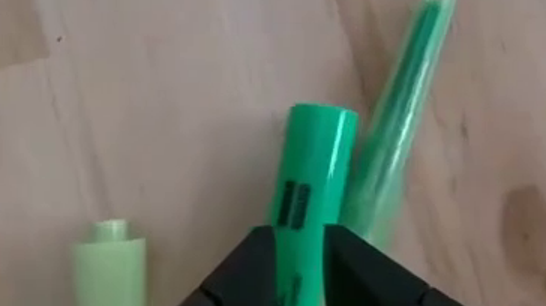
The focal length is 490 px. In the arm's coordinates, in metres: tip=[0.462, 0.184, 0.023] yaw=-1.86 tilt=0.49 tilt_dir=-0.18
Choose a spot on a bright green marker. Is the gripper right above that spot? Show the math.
Bright green marker: pixel (296, 192)
Where the gripper would land: (302, 241)
Gap right in the picture ≈ -0.002 m
Gap up in the picture ≈ 0.012 m
Picture right, in the arm's axes = (cos(yaw), sin(yaw)) = (cos(-1.86), sin(-1.86)) = (-0.285, -0.958)
Picture up, in the arm's axes = (-sin(yaw), cos(yaw)) = (0.958, -0.285)
Move = gap right × picture right + gap up × picture up = -0.002 × (-0.285, -0.958) + 0.012 × (0.958, -0.285) = (0.012, -0.002) m
New position = tip + move = (0.462, 0.184) + (0.012, -0.002) = (0.474, 0.182) m
Distance to move = √(0.012² + (-0.002)²) = 0.012 m
Lined up (within 0.02 m)? 0.012 < 0.02, so yes
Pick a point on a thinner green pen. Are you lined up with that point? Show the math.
Thinner green pen: pixel (401, 87)
Where the gripper would land: (302, 241)
Gap right in the picture ≈ 0.028 m
Gap up in the picture ≈ 0.041 m
Picture right, in the arm's axes = (cos(yaw), sin(yaw)) = (cos(-1.86), sin(-1.86)) = (-0.285, -0.958)
Picture up, in the arm's axes = (-sin(yaw), cos(yaw)) = (0.958, -0.285)
Move = gap right × picture right + gap up × picture up = 0.028 × (-0.285, -0.958) + 0.041 × (0.958, -0.285) = (0.031, -0.039) m
New position = tip + move = (0.462, 0.184) + (0.031, -0.039) = (0.493, 0.145) m
Distance to move = √(0.031² + (-0.039)²) = 0.050 m
Lined up (within 0.02 m)? 0.050 ≥ 0.02, so no
